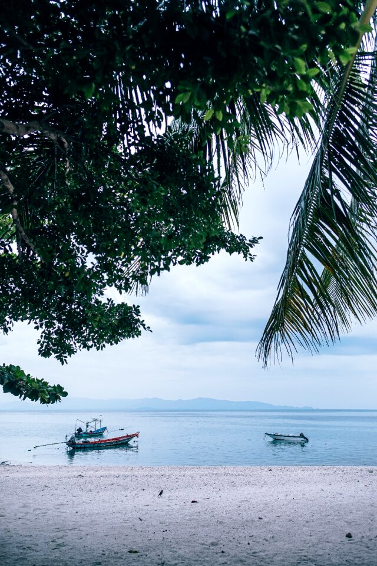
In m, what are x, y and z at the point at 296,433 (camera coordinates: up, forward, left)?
(-27.25, 75.81, -19.64)

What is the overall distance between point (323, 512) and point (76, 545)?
4095 mm

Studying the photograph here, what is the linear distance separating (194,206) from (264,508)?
571 centimetres

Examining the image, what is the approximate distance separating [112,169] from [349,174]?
100 inches

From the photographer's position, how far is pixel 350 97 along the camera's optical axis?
13.2 ft

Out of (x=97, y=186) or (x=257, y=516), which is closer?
(x=97, y=186)

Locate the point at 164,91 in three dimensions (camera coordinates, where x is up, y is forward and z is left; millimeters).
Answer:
(1526, 3330, 190)

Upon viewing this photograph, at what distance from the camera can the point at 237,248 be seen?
18.3ft

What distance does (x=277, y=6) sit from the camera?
2670 millimetres

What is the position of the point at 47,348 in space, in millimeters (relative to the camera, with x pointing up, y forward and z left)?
(-957, 6078, 2056)

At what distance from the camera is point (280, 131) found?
4.66 meters

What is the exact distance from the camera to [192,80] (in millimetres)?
2660

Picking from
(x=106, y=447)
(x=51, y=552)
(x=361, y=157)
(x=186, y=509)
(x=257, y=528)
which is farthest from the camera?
(x=106, y=447)

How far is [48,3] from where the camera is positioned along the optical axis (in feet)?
11.5

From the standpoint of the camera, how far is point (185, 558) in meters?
4.64

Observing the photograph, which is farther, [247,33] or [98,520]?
[98,520]

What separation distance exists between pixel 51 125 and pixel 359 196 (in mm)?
3602

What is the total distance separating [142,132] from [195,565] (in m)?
4.62

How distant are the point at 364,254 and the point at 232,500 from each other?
6.20 meters

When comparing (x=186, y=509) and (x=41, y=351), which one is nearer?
(x=41, y=351)

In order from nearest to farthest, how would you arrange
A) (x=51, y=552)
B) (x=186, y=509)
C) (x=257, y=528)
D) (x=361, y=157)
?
1. (x=361, y=157)
2. (x=51, y=552)
3. (x=257, y=528)
4. (x=186, y=509)

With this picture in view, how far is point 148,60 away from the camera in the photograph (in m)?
2.88

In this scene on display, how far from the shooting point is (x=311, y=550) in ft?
15.9
